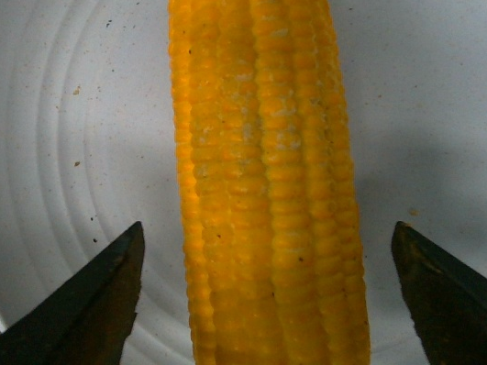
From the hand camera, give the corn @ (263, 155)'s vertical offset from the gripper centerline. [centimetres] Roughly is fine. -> up: 3 centimetres
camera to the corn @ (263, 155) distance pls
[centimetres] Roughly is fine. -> 8 centimetres
